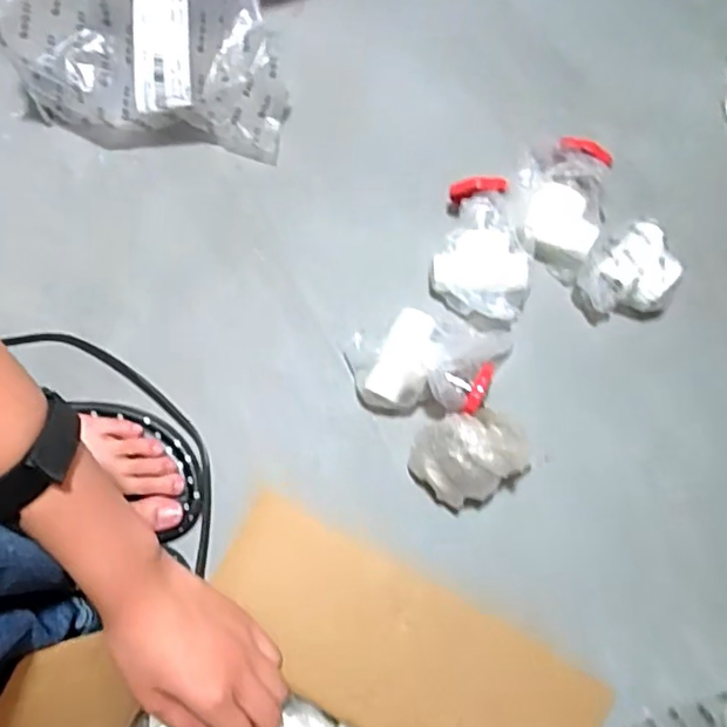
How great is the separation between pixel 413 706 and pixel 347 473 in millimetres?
168

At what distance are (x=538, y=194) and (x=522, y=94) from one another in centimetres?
11.0

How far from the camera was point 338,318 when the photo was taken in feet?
1.743

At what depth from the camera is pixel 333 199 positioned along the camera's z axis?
0.556 metres

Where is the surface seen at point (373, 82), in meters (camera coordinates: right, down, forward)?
(0.009, -0.244, 0.578)

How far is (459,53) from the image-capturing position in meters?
0.579

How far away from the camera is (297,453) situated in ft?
1.684

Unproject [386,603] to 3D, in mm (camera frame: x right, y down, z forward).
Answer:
(15, 158, 438)

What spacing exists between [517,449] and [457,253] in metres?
0.159

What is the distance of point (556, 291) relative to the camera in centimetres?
53.8

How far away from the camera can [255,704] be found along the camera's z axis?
0.397 m

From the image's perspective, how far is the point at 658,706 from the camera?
48.2cm

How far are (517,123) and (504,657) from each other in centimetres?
42.4

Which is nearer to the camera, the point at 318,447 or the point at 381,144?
the point at 318,447

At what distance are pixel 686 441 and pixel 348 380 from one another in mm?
273

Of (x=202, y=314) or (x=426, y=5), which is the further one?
(x=426, y=5)

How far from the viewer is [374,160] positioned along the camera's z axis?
1.852 feet

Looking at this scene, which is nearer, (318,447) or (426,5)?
(318,447)

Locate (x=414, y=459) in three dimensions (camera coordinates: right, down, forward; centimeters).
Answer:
(3.8, 7.1, 49.3)

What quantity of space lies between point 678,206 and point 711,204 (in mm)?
27

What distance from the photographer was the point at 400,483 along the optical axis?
20.22 inches
